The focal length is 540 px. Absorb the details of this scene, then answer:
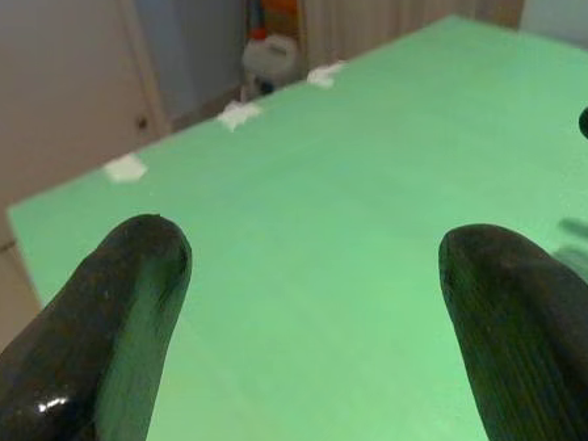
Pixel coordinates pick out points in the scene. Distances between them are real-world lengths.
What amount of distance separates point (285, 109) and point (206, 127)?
8.7 centimetres

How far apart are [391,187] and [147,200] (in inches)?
8.45

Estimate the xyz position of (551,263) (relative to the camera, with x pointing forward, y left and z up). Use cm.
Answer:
(7.9, -3.7, -0.6)

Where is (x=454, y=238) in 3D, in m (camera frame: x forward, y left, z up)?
(0.099, -0.029, -0.003)

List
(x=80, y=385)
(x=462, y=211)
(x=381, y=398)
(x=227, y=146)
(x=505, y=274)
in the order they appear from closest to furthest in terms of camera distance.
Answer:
1. (x=80, y=385)
2. (x=505, y=274)
3. (x=381, y=398)
4. (x=462, y=211)
5. (x=227, y=146)

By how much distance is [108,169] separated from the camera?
52.0 cm

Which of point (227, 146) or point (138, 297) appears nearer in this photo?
point (138, 297)

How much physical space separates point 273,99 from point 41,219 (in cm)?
27.5

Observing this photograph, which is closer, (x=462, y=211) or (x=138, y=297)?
(x=138, y=297)

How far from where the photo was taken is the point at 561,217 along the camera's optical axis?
0.398m

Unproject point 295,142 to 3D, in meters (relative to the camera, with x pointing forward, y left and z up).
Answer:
(0.518, -0.002, 0.076)

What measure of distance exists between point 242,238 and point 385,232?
0.363ft

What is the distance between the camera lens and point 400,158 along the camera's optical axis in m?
0.476

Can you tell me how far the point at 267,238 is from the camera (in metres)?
0.417

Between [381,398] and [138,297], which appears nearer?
[138,297]

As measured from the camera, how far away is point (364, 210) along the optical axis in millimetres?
429

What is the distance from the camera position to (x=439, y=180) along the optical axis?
1.466 feet

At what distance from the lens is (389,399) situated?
305 mm

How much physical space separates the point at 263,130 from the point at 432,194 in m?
0.193

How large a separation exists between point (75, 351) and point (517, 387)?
0.058 m

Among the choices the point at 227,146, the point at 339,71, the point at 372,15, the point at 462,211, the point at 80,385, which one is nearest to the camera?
the point at 80,385

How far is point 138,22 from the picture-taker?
1.059m

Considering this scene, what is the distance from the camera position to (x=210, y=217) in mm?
443
